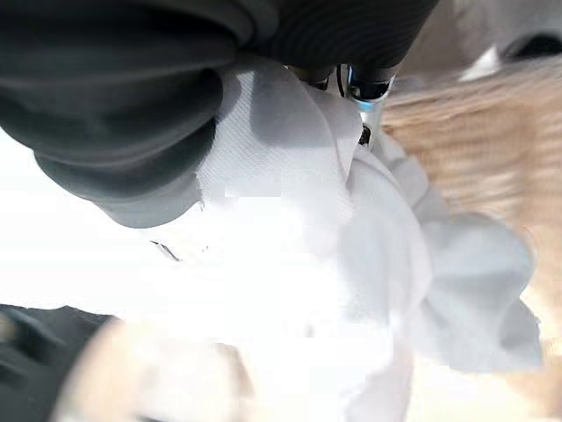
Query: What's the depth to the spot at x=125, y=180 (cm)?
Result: 7.5 cm
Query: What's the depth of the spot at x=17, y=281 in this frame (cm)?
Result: 15.5 cm
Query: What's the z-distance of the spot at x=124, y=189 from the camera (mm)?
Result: 76 mm
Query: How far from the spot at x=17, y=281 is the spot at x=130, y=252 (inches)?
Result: 3.1 in
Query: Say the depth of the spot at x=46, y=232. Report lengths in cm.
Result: 13.3 cm
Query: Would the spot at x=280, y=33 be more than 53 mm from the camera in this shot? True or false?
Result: true
